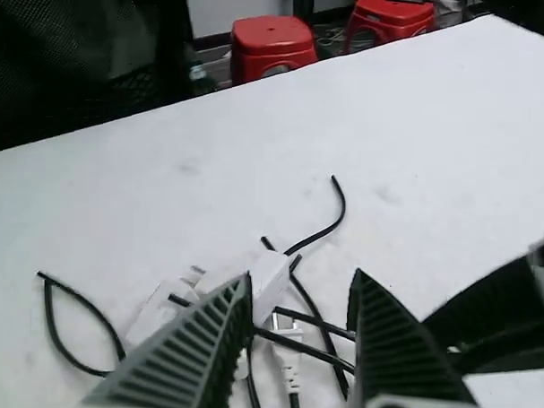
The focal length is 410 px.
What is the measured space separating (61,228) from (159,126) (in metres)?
0.119

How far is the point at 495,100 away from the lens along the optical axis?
397mm

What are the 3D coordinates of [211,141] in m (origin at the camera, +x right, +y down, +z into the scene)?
(-0.051, -0.053, 0.343)

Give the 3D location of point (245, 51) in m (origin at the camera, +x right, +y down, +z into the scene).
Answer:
(-0.072, -0.405, 1.085)

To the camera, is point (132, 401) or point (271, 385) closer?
point (132, 401)

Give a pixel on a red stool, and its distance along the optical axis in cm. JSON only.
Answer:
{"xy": [273, 42], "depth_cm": 108.6}

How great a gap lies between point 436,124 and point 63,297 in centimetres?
32.9

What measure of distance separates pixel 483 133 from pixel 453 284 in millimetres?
167

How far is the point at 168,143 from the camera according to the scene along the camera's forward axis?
33.9 cm

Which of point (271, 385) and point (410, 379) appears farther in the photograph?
point (271, 385)

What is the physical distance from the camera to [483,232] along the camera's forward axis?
0.962ft

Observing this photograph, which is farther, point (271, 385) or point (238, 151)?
point (238, 151)

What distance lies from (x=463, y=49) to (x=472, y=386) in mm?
366

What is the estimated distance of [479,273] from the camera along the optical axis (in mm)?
272

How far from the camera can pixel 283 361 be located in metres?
0.232

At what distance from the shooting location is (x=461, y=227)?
0.969 feet

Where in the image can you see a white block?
(271, 278)

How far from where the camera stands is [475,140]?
1.176 feet

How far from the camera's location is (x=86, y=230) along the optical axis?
0.928 feet
